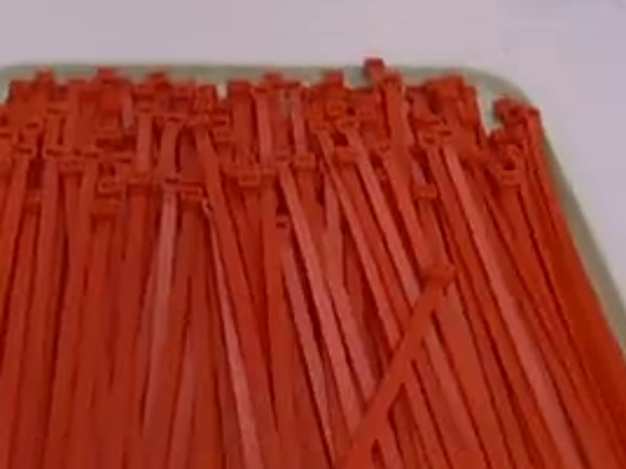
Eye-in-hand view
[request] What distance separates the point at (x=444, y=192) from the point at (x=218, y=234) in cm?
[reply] 9.8 centimeters
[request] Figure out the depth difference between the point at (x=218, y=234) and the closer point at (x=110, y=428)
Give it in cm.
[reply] 5.9 centimeters
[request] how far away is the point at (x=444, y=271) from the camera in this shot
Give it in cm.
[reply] 34.9 centimeters
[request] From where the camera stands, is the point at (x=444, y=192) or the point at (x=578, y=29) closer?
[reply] the point at (x=444, y=192)
